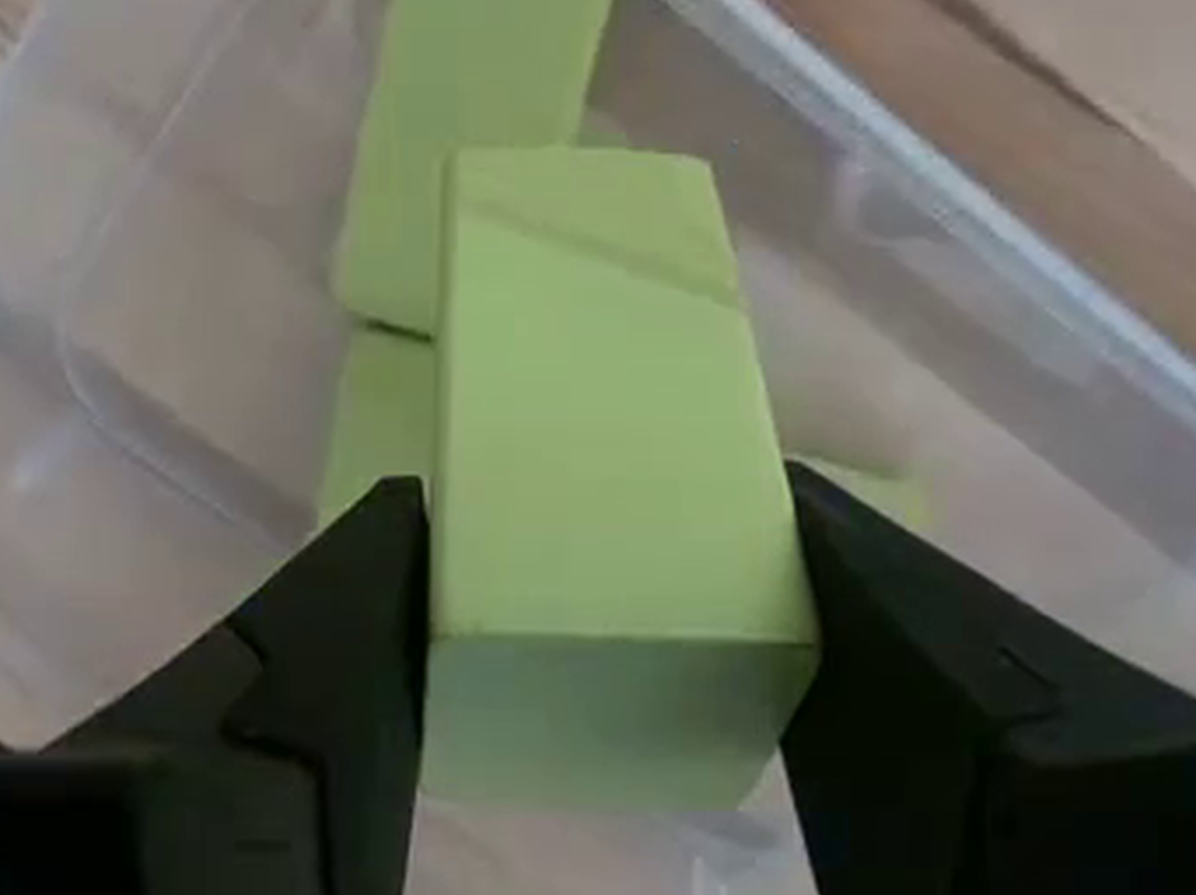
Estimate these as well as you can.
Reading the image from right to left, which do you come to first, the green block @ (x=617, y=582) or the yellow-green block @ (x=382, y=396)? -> the green block
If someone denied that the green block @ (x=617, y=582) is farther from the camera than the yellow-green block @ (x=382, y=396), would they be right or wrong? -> right
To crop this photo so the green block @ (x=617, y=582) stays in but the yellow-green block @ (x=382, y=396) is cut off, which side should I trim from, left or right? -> left
